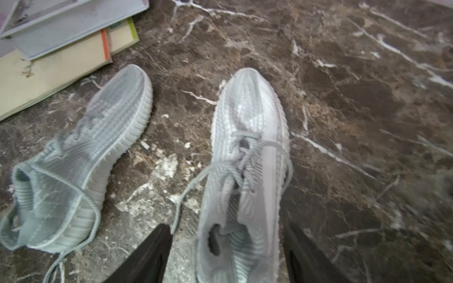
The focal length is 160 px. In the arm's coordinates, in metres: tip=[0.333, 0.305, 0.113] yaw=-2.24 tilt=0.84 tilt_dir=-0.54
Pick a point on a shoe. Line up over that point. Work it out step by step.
Shoe: pixel (249, 172)
Going straight down, the gripper lands at: (238, 220)
Gap right in the image: about 0.015 m
Gap up in the image: about 0.040 m
Image right, in the arm's axes = (cos(yaw), sin(yaw)) = (cos(-2.24), sin(-2.24)) = (-0.620, -0.784)
Image up, in the arm's axes = (-sin(yaw), cos(yaw)) = (0.784, -0.620)
Move = gap right * image right + gap up * image up = 0.015 * (-0.620, -0.784) + 0.040 * (0.784, -0.620) = (0.022, -0.037) m
Goal = tip + move = (0.333, 0.305) + (0.022, -0.037) = (0.355, 0.268) m
Length of the move = sqrt(0.022^2 + (-0.037)^2) = 0.043 m
Lined up before the move (within 0.02 m)? 0.043 >= 0.02, so no
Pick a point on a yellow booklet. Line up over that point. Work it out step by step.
Yellow booklet: pixel (44, 75)
Going straight down, the gripper lands at: (238, 220)
Gap right in the image: about -0.367 m
Gap up in the image: about 0.234 m
Image right, in the arm's axes = (cos(yaw), sin(yaw)) = (cos(-2.24), sin(-2.24)) = (-0.620, -0.784)
Image up, in the arm's axes = (-sin(yaw), cos(yaw)) = (0.784, -0.620)
Move = gap right * image right + gap up * image up = -0.367 * (-0.620, -0.784) + 0.234 * (0.784, -0.620) = (0.411, 0.143) m
Goal = tip + move = (0.333, 0.305) + (0.411, 0.143) = (0.744, 0.448) m
Length of the move = sqrt(0.411^2 + 0.143^2) = 0.435 m
Lined up before the move (within 0.02 m)? 0.435 >= 0.02, so no
